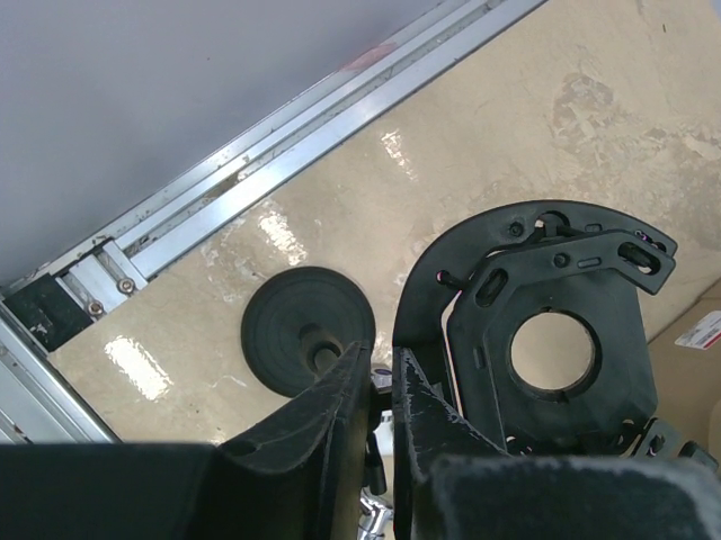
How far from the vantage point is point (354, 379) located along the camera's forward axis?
108 millimetres

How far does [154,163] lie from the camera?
389 millimetres

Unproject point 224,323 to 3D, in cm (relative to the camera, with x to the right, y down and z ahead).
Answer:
(-10.9, 4.4, 40.5)

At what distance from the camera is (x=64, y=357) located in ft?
1.28

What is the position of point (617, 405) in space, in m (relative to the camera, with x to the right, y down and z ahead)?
(0.088, 0.046, 0.157)

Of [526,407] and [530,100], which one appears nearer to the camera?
[526,407]

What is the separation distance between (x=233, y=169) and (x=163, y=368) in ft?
0.57

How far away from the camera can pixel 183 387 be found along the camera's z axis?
400 mm

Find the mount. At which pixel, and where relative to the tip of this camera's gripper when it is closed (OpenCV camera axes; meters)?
(486, 338), offset (0.030, -0.006, -0.012)

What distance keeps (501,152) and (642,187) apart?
0.16 metres

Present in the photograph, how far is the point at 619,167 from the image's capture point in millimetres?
457

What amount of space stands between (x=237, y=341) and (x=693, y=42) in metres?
0.54

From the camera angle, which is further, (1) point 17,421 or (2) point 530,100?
(2) point 530,100

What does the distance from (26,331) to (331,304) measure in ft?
0.77

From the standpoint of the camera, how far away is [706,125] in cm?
47.3

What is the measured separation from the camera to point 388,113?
429 mm

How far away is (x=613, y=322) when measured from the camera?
0.511 feet

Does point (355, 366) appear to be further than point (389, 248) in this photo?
No
